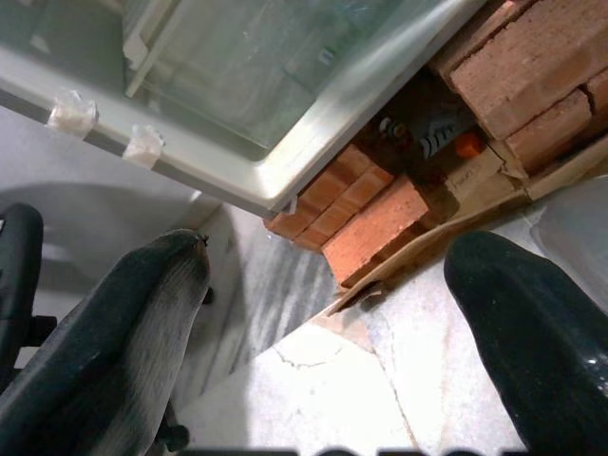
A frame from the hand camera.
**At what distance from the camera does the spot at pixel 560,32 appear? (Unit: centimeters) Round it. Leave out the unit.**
41

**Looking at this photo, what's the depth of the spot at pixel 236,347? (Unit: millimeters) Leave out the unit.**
922

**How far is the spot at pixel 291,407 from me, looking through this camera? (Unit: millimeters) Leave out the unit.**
761

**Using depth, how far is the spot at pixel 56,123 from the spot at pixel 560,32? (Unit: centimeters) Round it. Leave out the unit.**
55

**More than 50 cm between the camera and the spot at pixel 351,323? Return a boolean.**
true

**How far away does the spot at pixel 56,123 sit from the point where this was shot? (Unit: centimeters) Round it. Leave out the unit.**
40

